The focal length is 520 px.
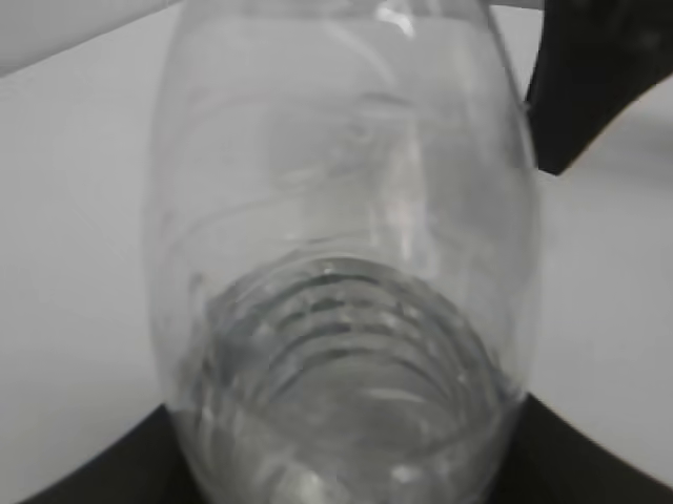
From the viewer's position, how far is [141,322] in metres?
0.19

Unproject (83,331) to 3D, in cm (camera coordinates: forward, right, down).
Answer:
(18.7, -9.1, 3.5)

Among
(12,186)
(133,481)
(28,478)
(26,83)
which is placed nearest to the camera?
(133,481)

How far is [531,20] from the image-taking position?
48.9cm

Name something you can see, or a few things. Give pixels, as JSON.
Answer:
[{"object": "clear ribbed bottle", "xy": [342, 264]}]

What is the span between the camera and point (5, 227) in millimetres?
230

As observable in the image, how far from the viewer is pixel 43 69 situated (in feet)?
1.22

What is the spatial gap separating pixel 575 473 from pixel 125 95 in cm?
35.0

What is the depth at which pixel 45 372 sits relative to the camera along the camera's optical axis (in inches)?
6.76

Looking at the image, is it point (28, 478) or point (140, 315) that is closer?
point (28, 478)

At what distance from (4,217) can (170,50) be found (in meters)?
0.23

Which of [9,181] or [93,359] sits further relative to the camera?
[9,181]

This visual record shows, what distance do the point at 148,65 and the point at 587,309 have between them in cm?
34.0

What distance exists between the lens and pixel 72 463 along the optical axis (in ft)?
0.48

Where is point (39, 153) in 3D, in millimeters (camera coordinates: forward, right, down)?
(280, -159, -44)

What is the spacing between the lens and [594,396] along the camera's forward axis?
0.17 meters

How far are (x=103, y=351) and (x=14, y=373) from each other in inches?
1.06

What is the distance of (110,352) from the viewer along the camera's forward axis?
0.18m
